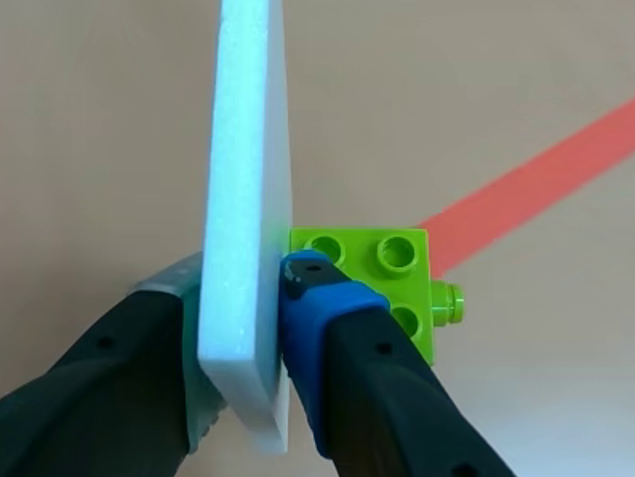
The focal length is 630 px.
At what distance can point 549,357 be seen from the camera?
8.27 inches

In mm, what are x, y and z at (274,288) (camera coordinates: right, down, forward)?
(-7, 9, 108)

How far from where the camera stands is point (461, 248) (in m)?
0.225

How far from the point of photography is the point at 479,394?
0.202 meters

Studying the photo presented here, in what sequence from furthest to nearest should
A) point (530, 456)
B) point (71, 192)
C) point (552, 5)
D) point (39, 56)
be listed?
point (552, 5), point (39, 56), point (71, 192), point (530, 456)

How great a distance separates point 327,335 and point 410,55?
19.2 cm

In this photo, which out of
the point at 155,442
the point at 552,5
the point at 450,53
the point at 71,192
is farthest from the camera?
the point at 552,5

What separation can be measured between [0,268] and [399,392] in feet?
0.546

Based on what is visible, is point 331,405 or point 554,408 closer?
point 331,405

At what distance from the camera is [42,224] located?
0.687 feet

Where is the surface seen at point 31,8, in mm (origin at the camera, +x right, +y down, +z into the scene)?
(-113, -91, 250)

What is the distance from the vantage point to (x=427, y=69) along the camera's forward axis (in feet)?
0.857

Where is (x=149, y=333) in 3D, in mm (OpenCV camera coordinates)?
(-26, 15, 95)

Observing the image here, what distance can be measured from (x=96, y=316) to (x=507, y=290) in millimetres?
139

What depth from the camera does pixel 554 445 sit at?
19.7 cm

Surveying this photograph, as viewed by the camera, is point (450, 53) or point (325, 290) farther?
point (450, 53)

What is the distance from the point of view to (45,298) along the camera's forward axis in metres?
0.198

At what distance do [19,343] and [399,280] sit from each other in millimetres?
122

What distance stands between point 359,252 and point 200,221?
86mm

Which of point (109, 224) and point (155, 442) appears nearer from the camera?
point (155, 442)

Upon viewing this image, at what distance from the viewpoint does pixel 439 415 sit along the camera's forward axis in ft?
0.243

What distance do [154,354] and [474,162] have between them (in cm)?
17.7

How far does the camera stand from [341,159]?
9.28 inches
